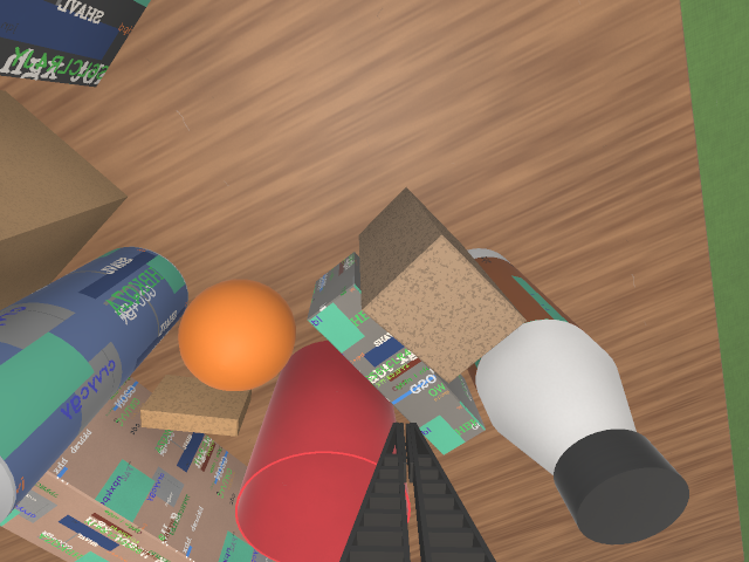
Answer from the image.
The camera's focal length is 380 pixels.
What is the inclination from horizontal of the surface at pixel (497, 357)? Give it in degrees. 90 degrees
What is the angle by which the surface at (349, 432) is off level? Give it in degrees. 89 degrees
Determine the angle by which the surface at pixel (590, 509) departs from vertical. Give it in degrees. 90 degrees
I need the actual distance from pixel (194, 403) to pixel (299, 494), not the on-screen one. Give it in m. 0.08 metres
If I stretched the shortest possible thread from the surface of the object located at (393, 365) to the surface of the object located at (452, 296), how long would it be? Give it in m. 0.01 metres
